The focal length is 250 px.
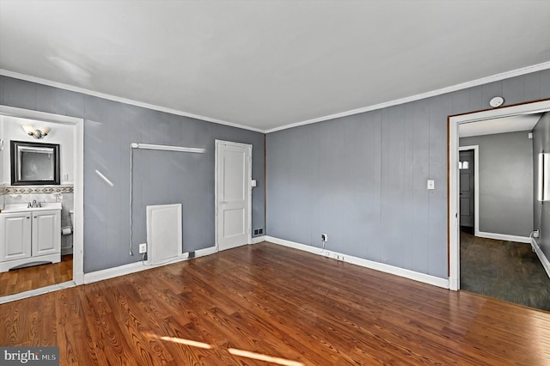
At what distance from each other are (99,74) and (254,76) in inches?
68.5

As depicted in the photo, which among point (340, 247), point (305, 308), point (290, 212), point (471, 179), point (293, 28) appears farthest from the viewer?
point (471, 179)

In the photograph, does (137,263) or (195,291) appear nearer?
(195,291)

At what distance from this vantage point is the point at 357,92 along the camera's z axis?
130 inches

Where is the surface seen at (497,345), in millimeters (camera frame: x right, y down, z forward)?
(1842, 1350, 2041)

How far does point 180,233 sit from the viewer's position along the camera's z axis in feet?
13.7

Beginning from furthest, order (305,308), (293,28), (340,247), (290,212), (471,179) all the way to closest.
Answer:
(471,179) > (290,212) > (340,247) > (305,308) > (293,28)

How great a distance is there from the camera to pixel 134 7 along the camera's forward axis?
1690 mm

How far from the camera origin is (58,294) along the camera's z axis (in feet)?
9.64

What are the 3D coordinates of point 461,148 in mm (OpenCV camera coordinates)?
(4754, -885, 6262)

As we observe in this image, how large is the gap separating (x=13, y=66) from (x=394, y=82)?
4203mm

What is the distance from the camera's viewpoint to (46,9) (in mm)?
1722

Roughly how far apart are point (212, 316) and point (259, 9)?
107 inches

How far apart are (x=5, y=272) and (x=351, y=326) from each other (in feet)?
15.9

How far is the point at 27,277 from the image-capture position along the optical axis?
11.3ft

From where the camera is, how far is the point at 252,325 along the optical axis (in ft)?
7.71

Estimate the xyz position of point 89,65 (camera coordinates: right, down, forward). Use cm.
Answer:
(-192, -122, 256)

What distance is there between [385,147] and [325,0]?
8.48 ft

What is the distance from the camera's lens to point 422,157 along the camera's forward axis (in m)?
3.37

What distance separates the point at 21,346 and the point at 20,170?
3.49 meters

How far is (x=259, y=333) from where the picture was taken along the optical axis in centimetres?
222

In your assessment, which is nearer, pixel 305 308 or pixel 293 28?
pixel 293 28

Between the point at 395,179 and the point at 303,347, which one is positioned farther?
the point at 395,179
